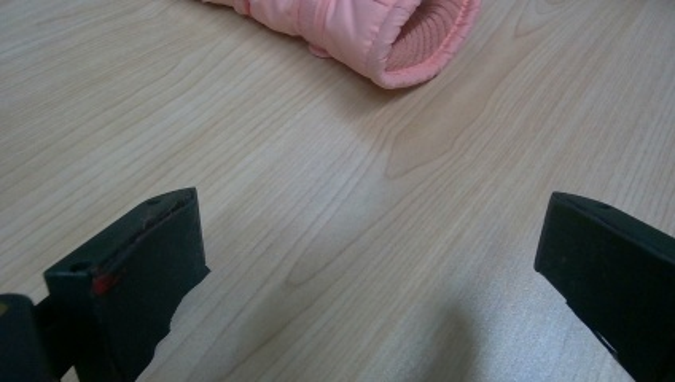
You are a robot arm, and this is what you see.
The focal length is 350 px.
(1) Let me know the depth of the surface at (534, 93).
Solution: roughly 17 cm
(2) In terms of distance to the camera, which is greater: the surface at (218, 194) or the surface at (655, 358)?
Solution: the surface at (218, 194)
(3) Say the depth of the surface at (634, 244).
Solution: roughly 6 cm
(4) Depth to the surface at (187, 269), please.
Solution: roughly 8 cm
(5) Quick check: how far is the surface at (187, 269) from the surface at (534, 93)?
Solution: roughly 17 cm
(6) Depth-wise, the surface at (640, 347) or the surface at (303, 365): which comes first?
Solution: the surface at (640, 347)
